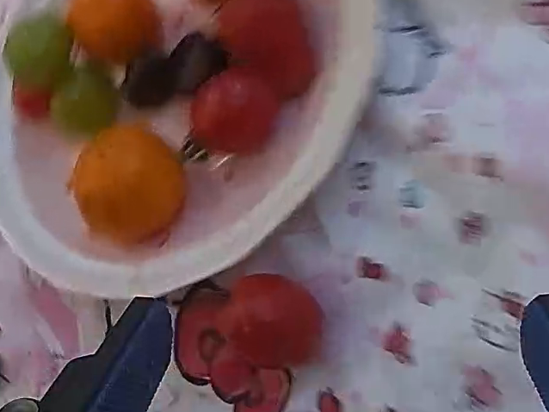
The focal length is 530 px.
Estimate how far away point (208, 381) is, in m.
0.172
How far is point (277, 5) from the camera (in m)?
0.188
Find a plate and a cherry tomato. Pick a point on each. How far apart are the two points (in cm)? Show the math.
Plate: pixel (240, 201), depth ≈ 18.9 cm
Cherry tomato: pixel (260, 22), depth ≈ 18.7 cm
Offset across the image ≈ 6.5 cm
Depth offset = 18.9 − 18.7 = 0.2 cm
Total distance = √(offset across the image² + depth offset²) = √(6.5² + 0.2²) = 6.5 cm
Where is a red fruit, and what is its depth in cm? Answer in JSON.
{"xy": [30, 100], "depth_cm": 21.4}
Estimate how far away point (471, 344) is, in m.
0.148
